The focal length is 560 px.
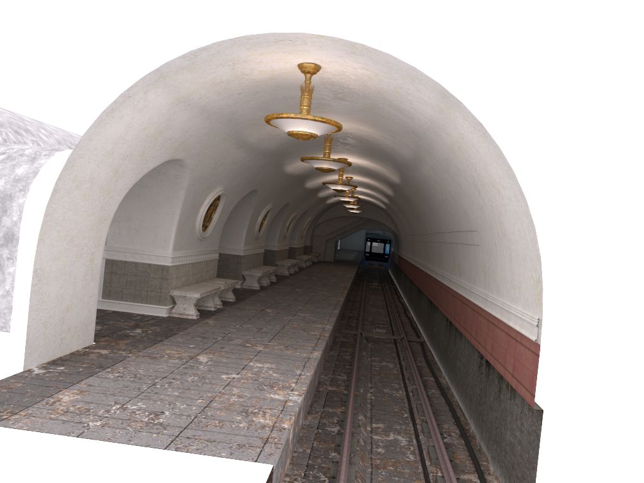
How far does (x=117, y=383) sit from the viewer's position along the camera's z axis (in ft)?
20.3

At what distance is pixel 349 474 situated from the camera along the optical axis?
6.66 meters

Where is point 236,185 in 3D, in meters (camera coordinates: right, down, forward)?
(-2.00, -1.31, 13.10)

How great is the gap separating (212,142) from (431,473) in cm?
619

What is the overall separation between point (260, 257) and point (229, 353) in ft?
36.8

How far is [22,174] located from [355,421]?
6.25m

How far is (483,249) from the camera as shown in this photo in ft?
28.5

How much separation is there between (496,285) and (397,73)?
3.38m

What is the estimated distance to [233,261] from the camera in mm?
16608

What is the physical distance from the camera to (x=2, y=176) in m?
8.29

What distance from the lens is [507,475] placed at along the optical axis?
6843mm

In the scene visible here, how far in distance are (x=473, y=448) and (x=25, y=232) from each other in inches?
284

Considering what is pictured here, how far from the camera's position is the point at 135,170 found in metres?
7.92

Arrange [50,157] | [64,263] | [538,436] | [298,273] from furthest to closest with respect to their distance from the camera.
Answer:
[298,273] → [50,157] → [64,263] → [538,436]

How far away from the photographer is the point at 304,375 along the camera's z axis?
733 centimetres

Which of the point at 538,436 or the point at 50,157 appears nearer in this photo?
the point at 538,436

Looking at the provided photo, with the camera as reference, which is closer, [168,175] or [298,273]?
[168,175]

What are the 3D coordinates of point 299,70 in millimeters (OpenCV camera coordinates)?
(-304, -2263, 7393)

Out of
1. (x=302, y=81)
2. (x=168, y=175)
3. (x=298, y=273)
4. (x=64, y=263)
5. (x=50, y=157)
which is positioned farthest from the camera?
(x=298, y=273)

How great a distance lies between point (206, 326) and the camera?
10026 millimetres

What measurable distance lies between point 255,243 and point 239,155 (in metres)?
7.23

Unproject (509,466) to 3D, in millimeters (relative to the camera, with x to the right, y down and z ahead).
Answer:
(2291, 2753, 6829)

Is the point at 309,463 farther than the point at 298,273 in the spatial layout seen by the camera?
No
